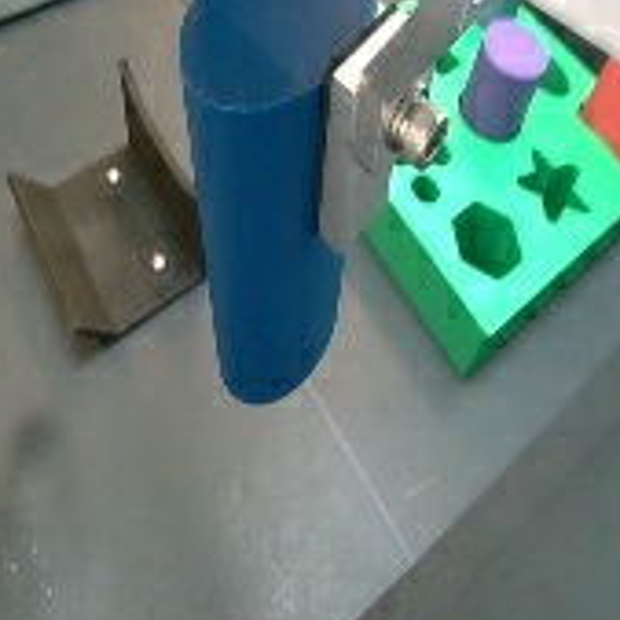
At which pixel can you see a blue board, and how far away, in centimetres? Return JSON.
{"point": null, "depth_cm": null}
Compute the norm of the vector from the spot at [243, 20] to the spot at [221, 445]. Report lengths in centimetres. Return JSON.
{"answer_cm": 30.1}
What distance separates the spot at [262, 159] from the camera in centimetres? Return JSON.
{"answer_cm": 11.3}
